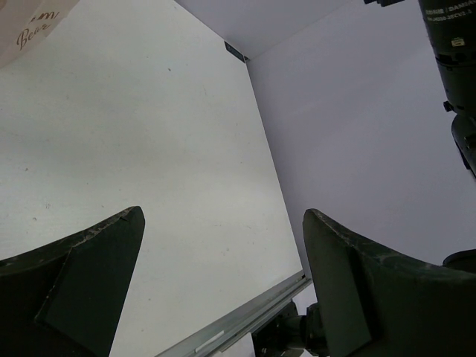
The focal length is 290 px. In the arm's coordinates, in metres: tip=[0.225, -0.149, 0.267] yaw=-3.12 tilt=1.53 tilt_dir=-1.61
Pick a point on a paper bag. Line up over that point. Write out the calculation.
Paper bag: pixel (27, 20)
Where the gripper would land: (8, 288)
Gap right in the image ≈ -0.108 m (measured parallel to the ground, though from here the point appears right of the landing spot)
Gap up in the image ≈ 0.201 m
Image right, in the arm's axes = (cos(yaw), sin(yaw)) = (cos(-3.12), sin(-3.12)) = (-1.000, -0.022)
Image up, in the arm's axes = (-sin(yaw), cos(yaw)) = (0.022, -1.000)
Move = gap right × image right + gap up × image up = -0.108 × (-1.000, -0.022) + 0.201 × (0.022, -1.000) = (0.112, -0.199) m
New position = tip + move = (0.225, -0.149) + (0.112, -0.199) = (0.337, -0.348) m
Length of the move = √(0.112² + (-0.199)²) = 0.228 m
Lined up before the move (within 0.02 m)? 0.228 ≥ 0.02, so no
